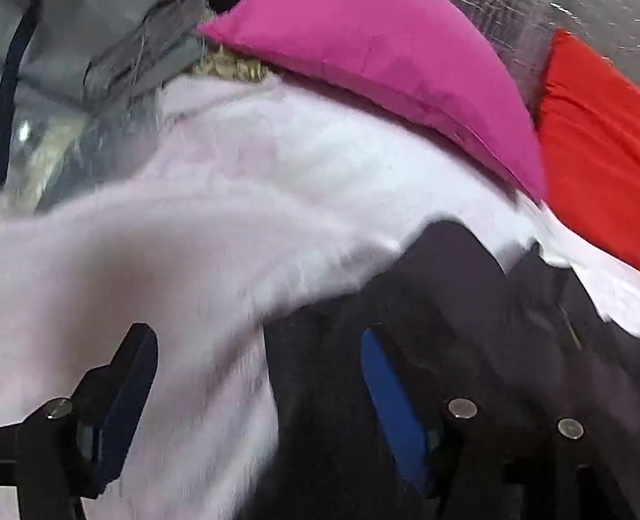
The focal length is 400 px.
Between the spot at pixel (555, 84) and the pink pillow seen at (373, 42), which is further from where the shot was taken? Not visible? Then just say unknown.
Looks like the spot at pixel (555, 84).
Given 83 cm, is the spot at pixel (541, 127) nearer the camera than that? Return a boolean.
true
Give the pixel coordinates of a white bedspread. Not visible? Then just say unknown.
(129, 250)
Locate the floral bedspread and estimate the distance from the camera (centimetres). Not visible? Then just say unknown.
unknown
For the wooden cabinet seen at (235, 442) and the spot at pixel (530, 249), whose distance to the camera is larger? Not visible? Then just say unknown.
unknown
